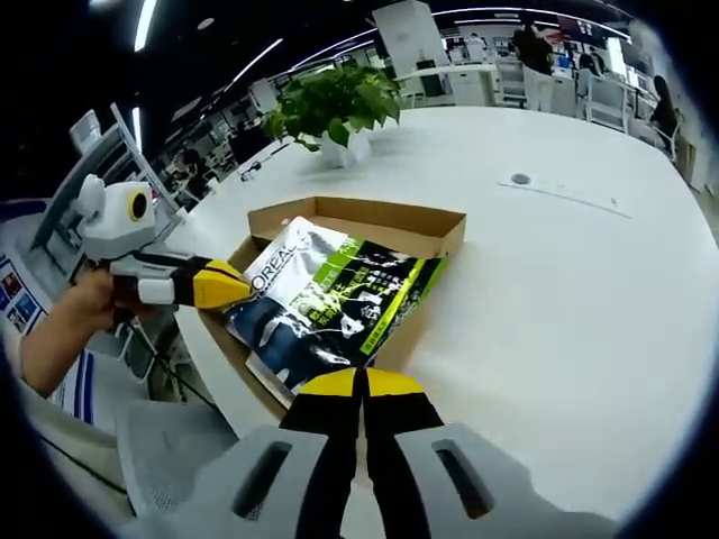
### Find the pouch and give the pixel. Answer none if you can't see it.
(x=331, y=298)

